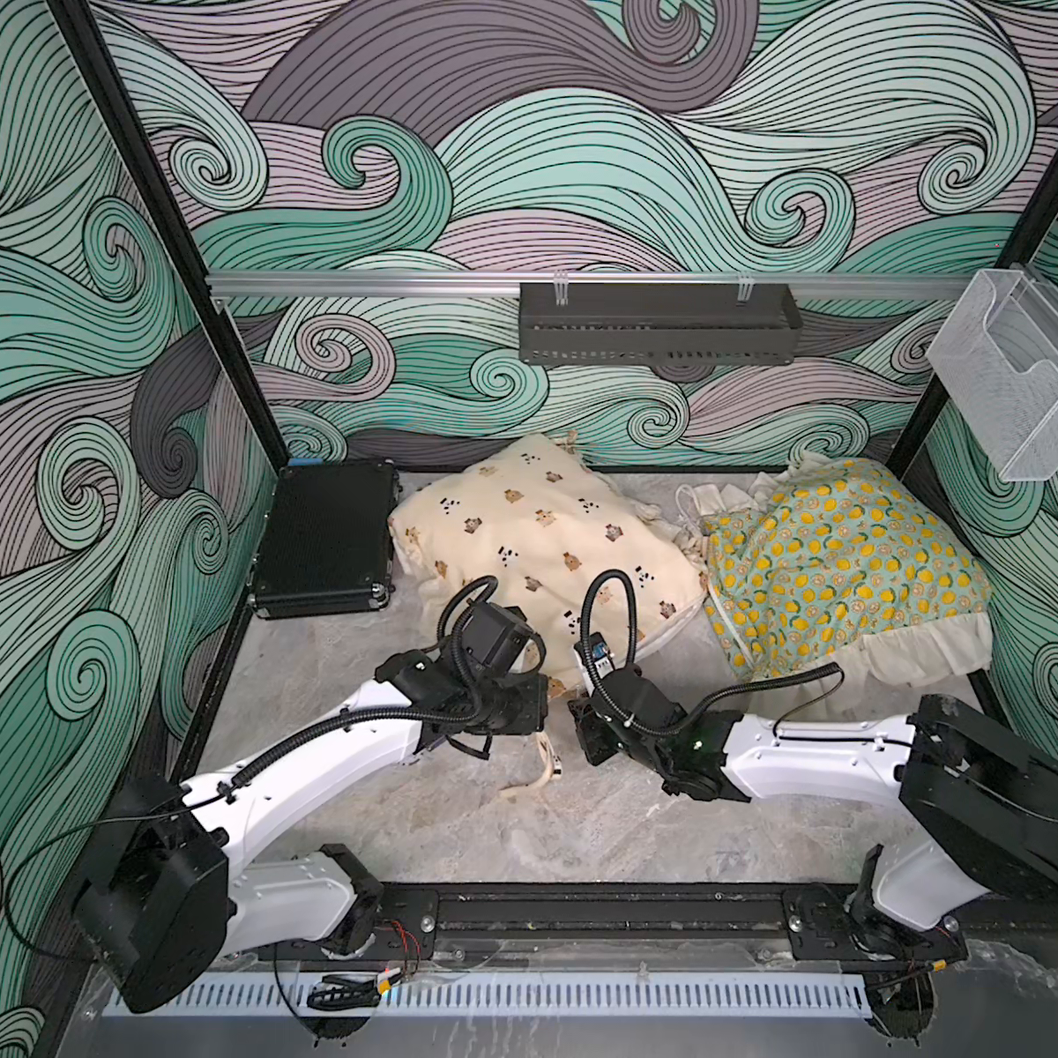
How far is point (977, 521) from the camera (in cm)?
104.6
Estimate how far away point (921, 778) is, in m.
0.450
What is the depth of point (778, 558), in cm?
105.7
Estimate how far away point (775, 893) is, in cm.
77.9
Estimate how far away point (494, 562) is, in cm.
95.6
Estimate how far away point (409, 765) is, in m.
0.876
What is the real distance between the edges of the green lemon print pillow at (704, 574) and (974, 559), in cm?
41.9
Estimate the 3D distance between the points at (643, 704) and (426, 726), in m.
0.214
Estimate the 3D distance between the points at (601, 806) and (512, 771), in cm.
12.7
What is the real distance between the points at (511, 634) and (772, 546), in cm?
57.6
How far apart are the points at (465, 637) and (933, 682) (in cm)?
73.6
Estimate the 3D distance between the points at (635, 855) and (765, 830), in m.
0.171
